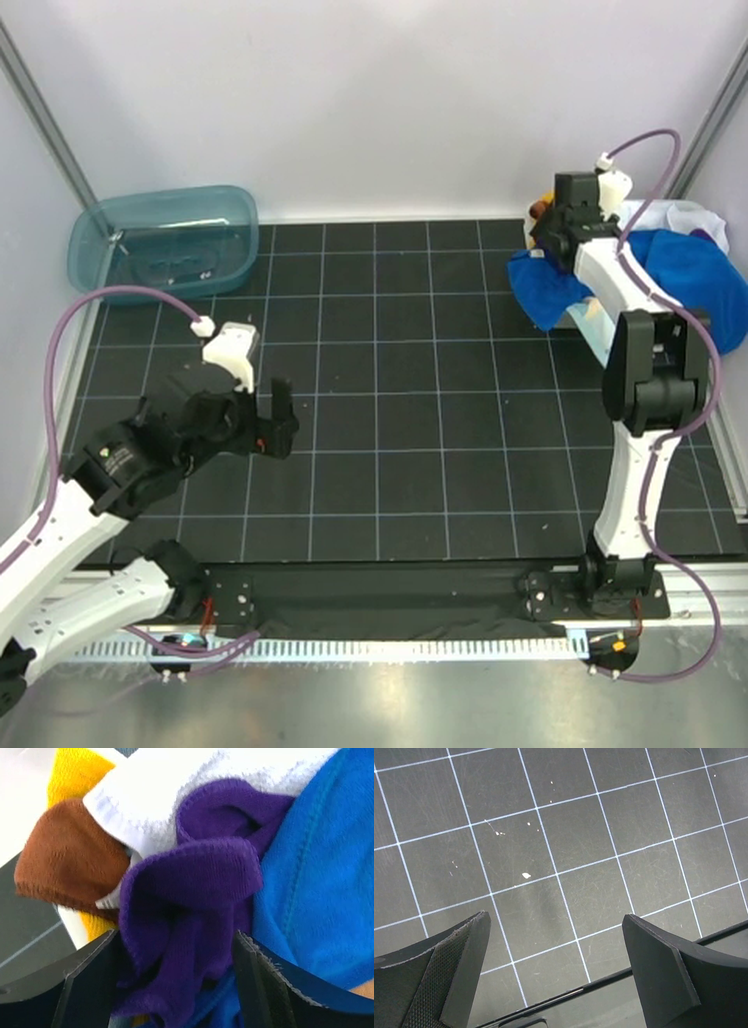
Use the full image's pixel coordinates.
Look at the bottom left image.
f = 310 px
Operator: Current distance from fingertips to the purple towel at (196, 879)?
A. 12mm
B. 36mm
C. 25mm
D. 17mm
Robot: B
